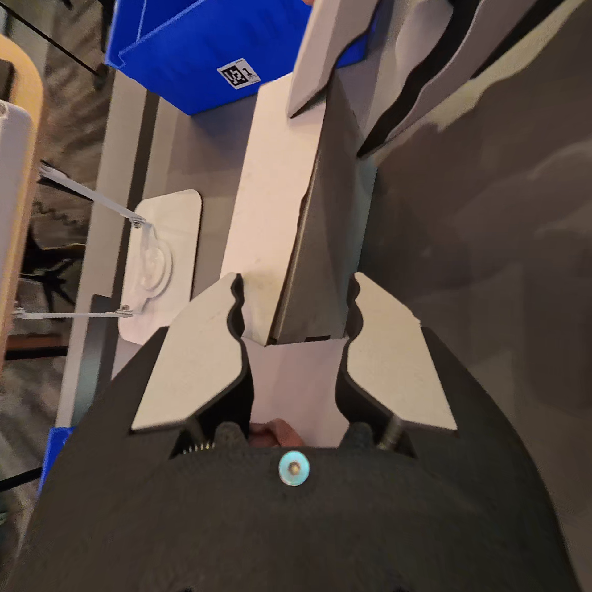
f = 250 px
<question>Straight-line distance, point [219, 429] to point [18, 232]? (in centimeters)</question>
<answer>approx 28.8 cm</answer>
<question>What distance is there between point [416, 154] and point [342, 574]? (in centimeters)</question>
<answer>It comes to 25.1 cm.</answer>
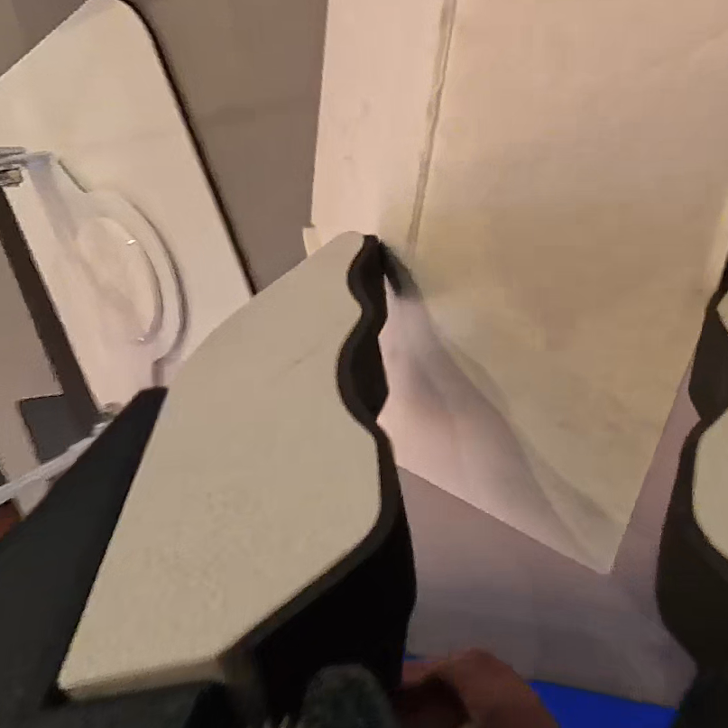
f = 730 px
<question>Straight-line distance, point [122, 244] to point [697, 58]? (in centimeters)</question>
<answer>approx 33.0 cm</answer>
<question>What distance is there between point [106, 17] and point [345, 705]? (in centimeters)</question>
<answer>It comes to 33.9 cm.</answer>
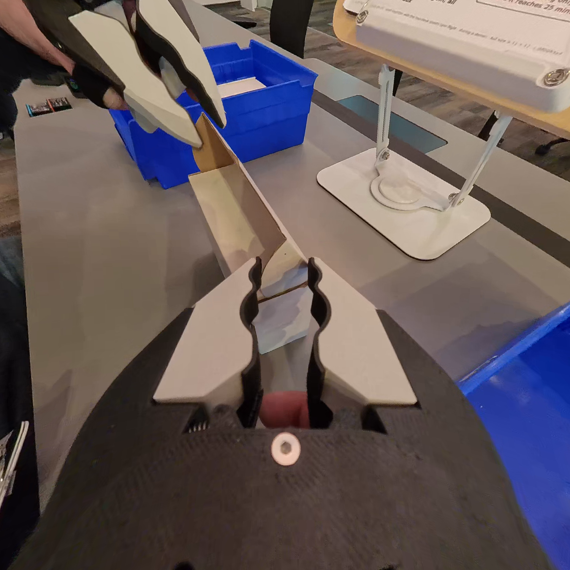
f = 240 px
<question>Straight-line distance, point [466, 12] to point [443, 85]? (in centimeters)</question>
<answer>approx 5.1 cm</answer>
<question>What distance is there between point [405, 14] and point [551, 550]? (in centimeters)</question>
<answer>It comes to 45.9 cm.</answer>
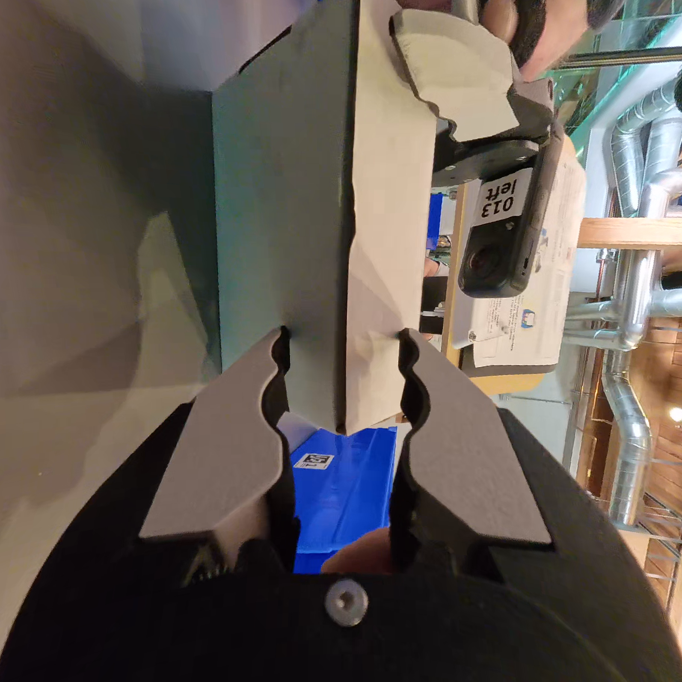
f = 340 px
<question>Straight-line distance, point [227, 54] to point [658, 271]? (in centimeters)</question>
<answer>approx 362.6 cm</answer>
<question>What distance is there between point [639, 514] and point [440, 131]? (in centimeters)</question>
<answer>It comes to 472.2 cm.</answer>
